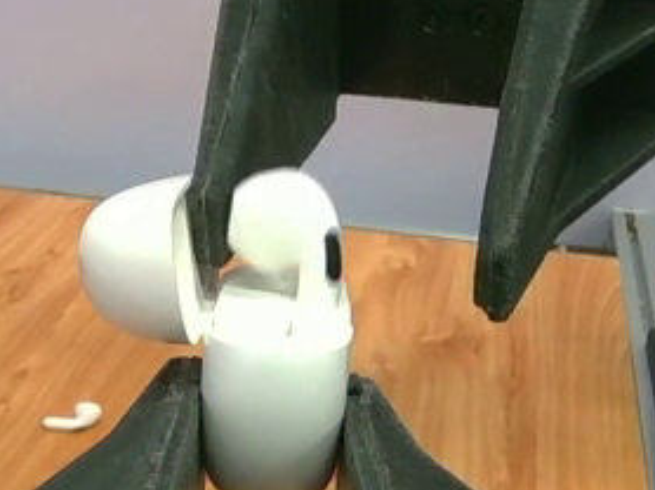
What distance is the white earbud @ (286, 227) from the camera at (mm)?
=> 130 mm
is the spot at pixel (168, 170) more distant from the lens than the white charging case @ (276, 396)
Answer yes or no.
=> yes
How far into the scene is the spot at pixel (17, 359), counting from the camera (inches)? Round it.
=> 23 in
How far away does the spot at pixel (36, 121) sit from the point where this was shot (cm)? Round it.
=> 89 cm
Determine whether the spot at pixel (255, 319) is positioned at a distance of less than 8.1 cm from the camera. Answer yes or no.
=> no
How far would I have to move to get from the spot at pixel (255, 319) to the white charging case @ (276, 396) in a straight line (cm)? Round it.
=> 1 cm
